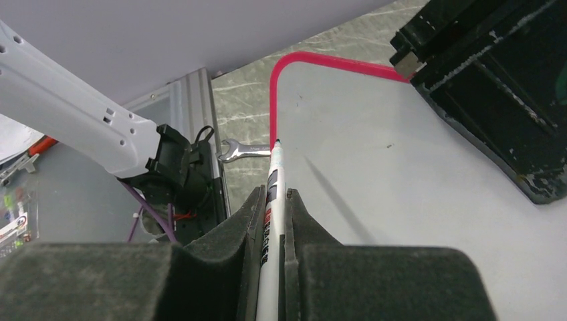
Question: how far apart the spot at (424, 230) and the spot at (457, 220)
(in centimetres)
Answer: 2.1

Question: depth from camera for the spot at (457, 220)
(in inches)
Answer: 6.5

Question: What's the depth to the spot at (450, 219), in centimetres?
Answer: 16.8

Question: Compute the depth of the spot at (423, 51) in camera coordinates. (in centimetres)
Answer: 10.8

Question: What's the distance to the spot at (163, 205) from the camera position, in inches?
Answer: 15.6

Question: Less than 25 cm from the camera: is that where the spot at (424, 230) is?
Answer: yep

